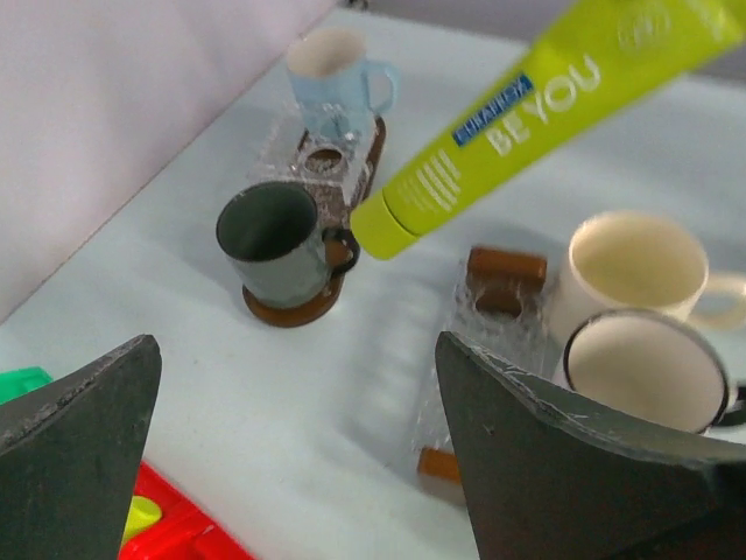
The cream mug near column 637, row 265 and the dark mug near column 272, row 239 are 32 cm apart.
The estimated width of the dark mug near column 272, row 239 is 9 cm.
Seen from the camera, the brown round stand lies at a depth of 47 cm.
